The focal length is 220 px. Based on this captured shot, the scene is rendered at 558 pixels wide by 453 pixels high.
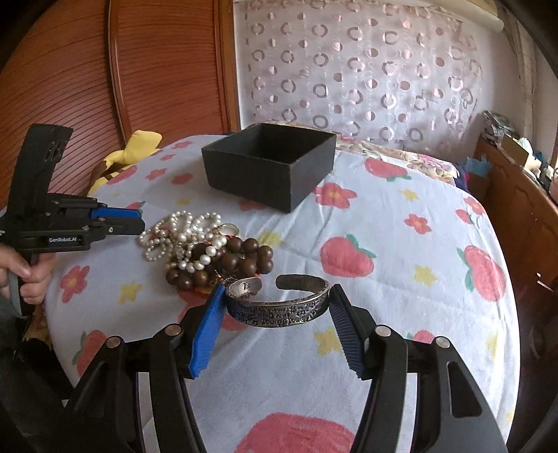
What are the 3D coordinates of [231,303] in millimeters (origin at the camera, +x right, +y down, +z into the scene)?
(-24, 34, 101)

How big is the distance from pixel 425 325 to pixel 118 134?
106.7 cm

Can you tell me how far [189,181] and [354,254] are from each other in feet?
0.80

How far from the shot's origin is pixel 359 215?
21.7 centimetres

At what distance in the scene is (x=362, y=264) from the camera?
0.554 ft

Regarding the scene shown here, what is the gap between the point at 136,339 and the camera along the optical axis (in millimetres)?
120

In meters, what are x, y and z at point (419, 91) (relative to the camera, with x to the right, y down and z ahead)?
(1.193, -1.221, 1.208)

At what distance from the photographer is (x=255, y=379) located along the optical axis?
0.351 feet

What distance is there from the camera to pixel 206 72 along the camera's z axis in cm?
90.7

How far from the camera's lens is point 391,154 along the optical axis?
3.369 ft

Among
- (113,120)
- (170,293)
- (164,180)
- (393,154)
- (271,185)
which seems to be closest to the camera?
(170,293)

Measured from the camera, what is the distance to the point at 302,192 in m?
0.23

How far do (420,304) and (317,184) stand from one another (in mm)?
179

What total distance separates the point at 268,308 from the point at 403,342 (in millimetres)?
58

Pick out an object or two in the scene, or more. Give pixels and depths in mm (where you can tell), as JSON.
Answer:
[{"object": "wooden cabinet", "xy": [516, 195]}, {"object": "bed", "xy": [401, 296], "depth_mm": 143}, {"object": "box", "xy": [269, 164], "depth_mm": 192}, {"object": "silver cuff", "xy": [279, 303], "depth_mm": 90}]

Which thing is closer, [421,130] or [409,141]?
[421,130]

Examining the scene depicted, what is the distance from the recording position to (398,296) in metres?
0.14

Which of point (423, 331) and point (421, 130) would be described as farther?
point (421, 130)
